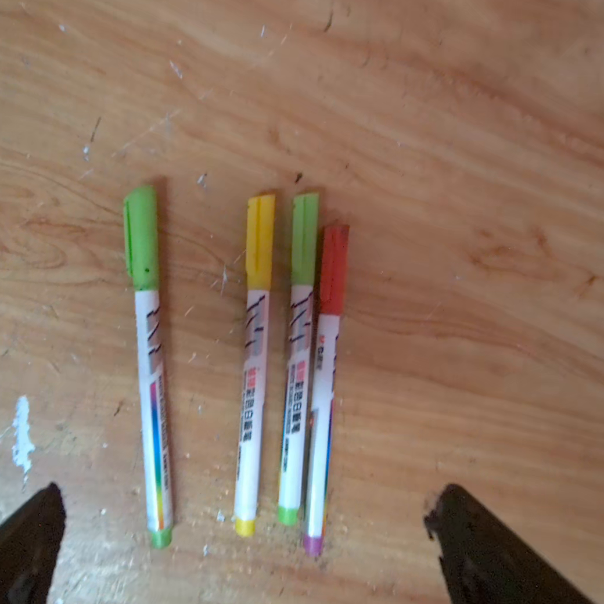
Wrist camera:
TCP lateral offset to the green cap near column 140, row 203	4.4 cm to the left
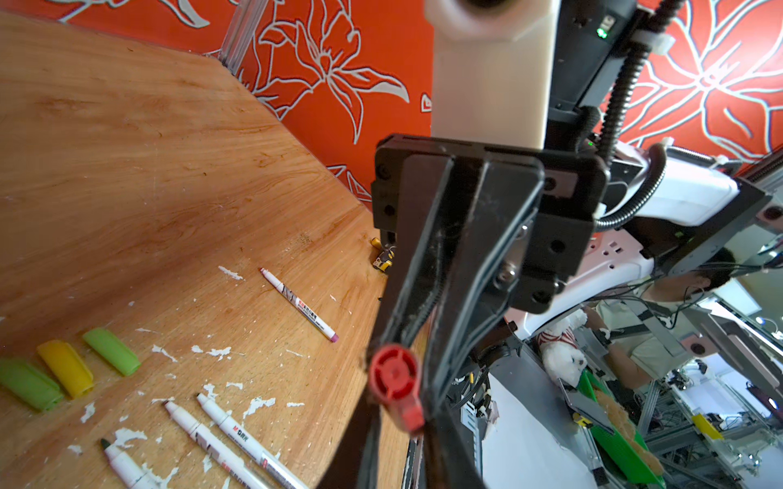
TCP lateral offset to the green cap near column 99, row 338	22.5 cm to the left
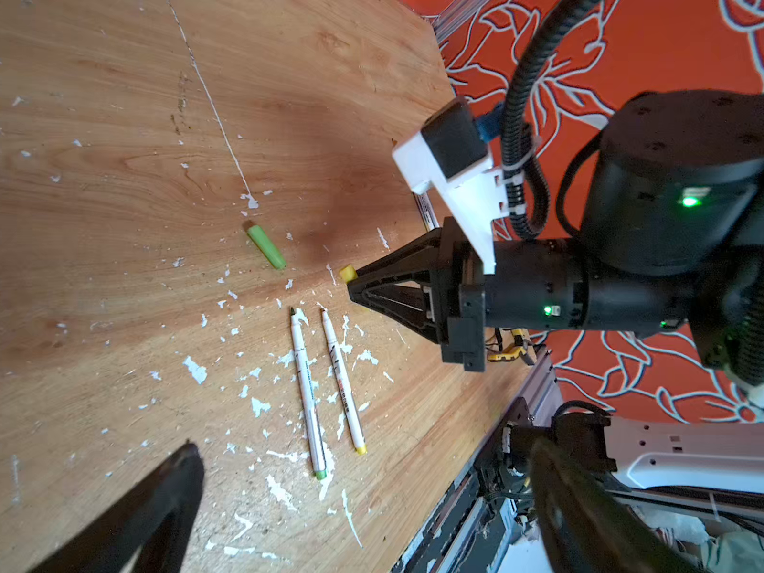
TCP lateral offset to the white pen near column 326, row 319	3.0 cm to the left
